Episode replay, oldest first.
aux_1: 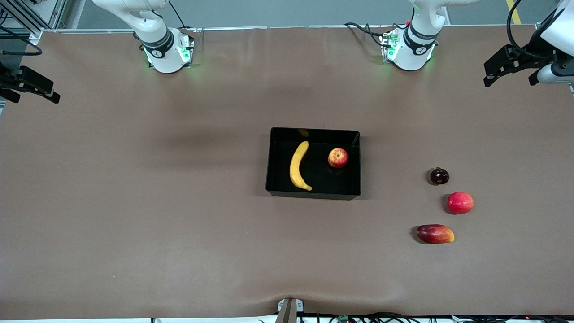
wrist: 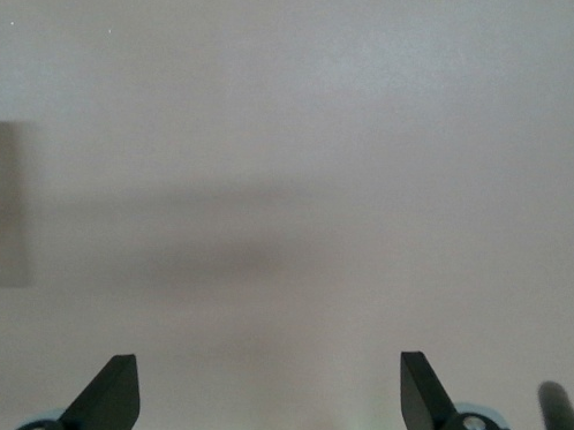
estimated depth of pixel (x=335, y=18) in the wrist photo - 58.9 cm
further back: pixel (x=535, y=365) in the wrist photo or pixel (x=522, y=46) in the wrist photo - Pixel (x=535, y=365) in the wrist photo
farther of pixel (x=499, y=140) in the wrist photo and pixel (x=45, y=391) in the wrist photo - Pixel (x=45, y=391) in the wrist photo
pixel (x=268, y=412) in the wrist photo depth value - 73.0 cm
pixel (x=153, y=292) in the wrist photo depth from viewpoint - 69.8 cm
